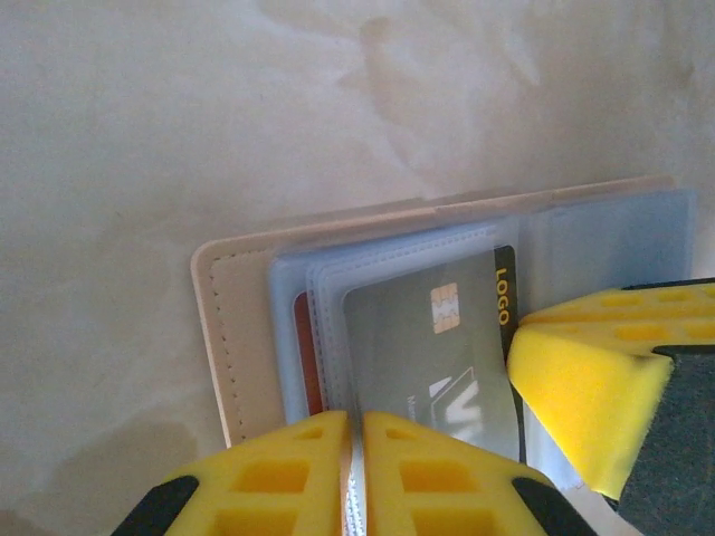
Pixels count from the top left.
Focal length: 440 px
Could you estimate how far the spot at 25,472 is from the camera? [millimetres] 77 mm
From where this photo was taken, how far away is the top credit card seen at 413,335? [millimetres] 103 mm
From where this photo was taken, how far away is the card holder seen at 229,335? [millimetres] 90 mm
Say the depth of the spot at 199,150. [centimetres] 8.3 cm
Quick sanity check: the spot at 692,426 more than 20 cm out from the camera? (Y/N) N
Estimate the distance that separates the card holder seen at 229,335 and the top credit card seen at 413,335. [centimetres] 4.2 cm
